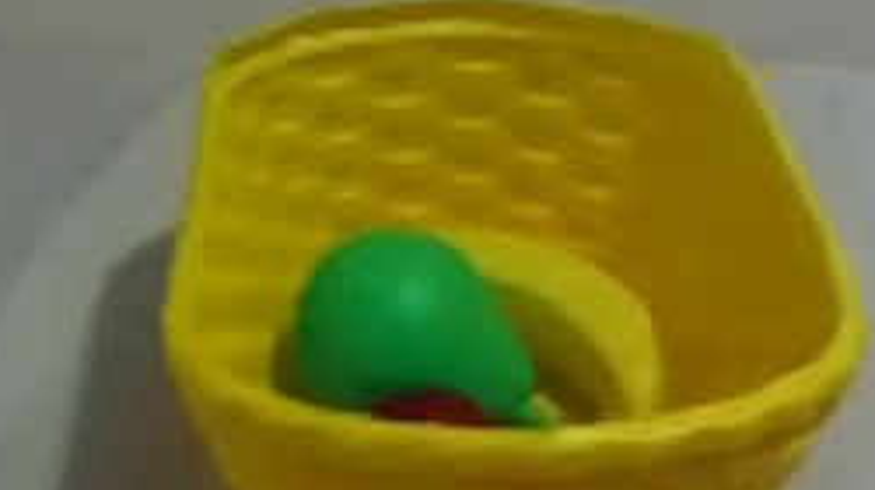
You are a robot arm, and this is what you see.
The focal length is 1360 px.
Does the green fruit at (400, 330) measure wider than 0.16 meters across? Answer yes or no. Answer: no
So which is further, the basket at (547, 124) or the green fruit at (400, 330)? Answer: the basket
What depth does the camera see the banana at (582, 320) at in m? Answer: around 0.47 meters
